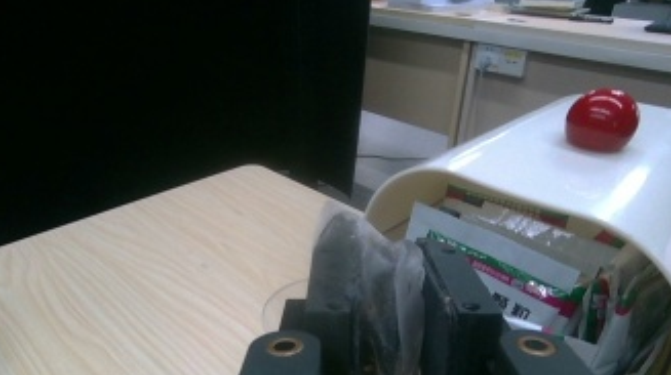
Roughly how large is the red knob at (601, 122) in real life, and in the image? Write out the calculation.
Real span ≈ 2.4 cm
Endpoints: (595, 150), (609, 90)
Span in the image = √((609 - 595)² + (150 - 90)²) = 62 px
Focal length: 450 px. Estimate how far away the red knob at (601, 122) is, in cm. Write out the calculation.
Distance = focal length × real span / span in the image = 450 × 2.4 / 62 = 17.4 cm
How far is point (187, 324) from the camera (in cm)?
39.2
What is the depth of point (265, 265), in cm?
46.7
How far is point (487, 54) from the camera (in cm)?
145.5
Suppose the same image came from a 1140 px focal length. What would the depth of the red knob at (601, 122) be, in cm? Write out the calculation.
Distance = focal length × real span / span in the image = 1140 × 2.4 / 62 = 44.1 cm
